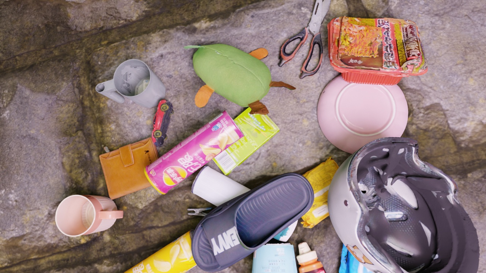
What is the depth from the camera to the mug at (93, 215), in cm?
73.9
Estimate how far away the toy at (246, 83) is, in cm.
75.9
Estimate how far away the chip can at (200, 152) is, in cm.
72.8
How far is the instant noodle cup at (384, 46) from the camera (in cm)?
72.5
